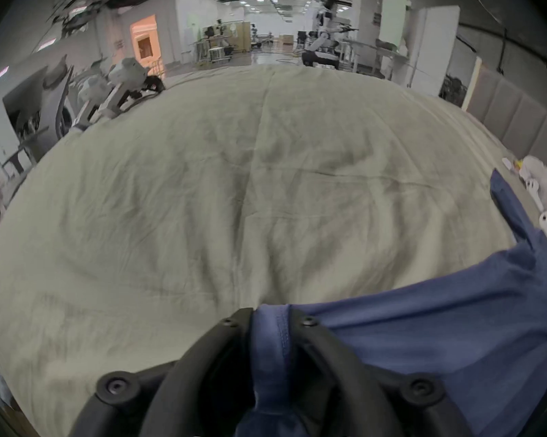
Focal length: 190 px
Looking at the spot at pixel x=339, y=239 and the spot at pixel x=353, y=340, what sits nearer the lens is the spot at pixel x=353, y=340.
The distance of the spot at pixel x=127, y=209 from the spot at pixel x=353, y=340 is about 216 millimetres.
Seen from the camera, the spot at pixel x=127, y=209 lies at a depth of 154 millimetres.
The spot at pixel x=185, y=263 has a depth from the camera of 121 millimetres.
